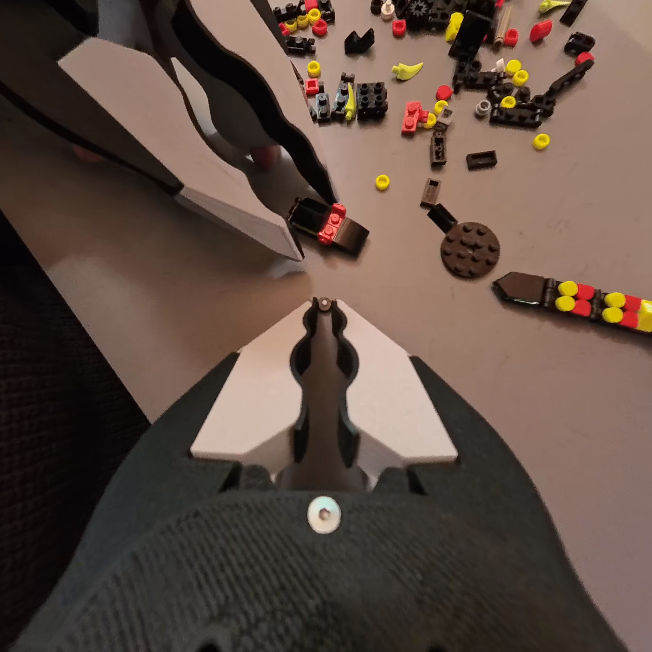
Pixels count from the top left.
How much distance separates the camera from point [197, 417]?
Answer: ~7.2 centimeters
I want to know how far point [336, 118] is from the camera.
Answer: ~16.7 centimeters
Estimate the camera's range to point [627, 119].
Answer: ~16.1 centimeters
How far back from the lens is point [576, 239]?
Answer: ~15.6 centimeters
